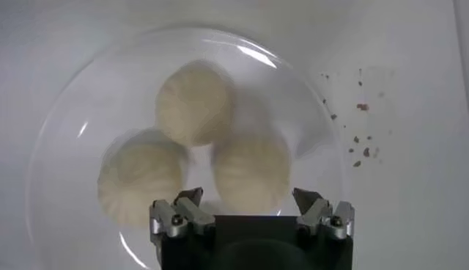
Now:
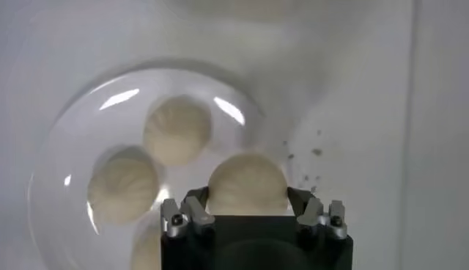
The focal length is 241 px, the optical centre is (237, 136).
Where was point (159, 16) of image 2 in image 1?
out of view
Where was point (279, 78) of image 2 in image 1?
out of view
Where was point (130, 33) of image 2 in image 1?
out of view
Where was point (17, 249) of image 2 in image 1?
out of view
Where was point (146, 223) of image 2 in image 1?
hidden
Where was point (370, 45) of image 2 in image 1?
out of view
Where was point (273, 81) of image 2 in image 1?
out of view
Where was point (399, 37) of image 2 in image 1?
out of view
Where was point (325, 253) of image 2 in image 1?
on the gripper
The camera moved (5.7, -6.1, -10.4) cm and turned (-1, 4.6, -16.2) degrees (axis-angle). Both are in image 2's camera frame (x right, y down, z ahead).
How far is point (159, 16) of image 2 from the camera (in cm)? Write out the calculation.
Match in image 1: out of view, so can't triangulate
Depth by eye ≈ 36.3 cm
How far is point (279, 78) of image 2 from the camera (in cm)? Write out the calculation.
Match in image 1: out of view, so can't triangulate
Depth by eye ≈ 40.0 cm
